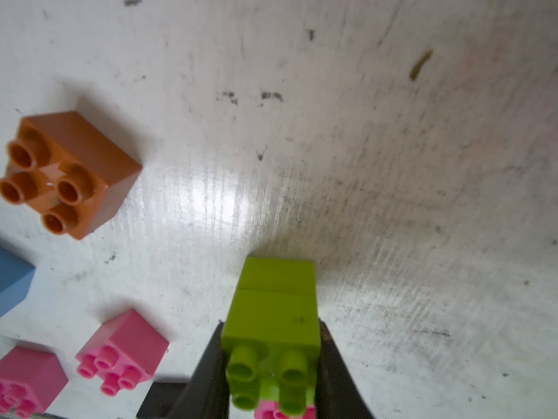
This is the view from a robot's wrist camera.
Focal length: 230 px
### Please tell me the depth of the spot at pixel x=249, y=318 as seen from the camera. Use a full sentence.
From the lens, the spot at pixel x=249, y=318 is about 3.1in away.

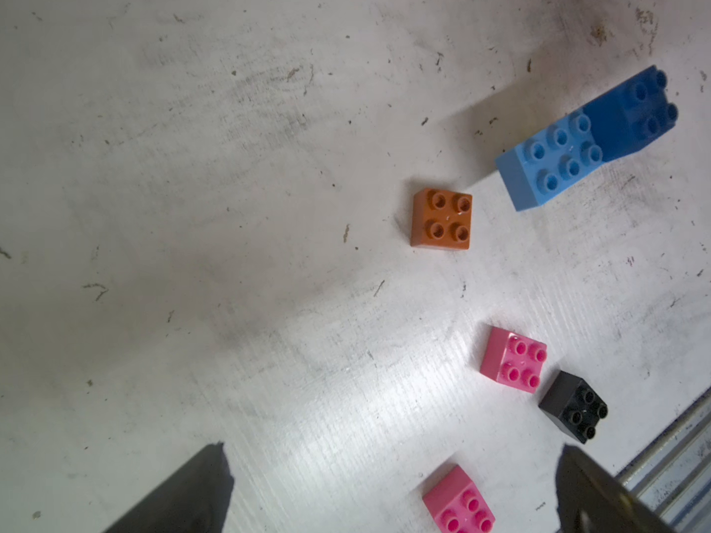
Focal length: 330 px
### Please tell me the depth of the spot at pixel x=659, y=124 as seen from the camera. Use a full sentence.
From the lens, the spot at pixel x=659, y=124 is about 6.2in away.

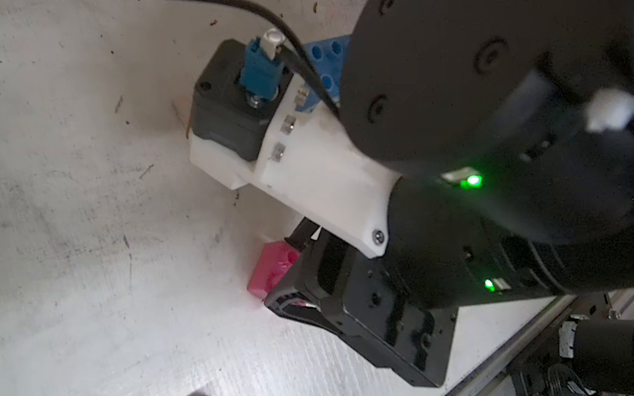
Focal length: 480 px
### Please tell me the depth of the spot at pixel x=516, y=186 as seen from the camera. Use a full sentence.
From the lens, the spot at pixel x=516, y=186 is about 4.7in away.

